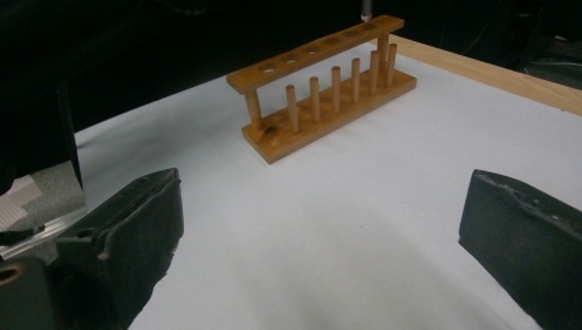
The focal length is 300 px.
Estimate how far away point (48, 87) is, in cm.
28.1
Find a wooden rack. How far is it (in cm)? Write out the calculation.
Pixel: (279, 134)
Endpoints: (250, 118), (394, 61)
Size in the image = √((394 − 250)² + (118 − 61)²) = 155 px
Physical size ≈ 19.5 cm
Depth = focal length × physical size ÷ size in the image = 300 × 19.5 ÷ 155 = 37.7 cm
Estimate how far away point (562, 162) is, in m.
0.285
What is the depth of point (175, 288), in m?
0.240
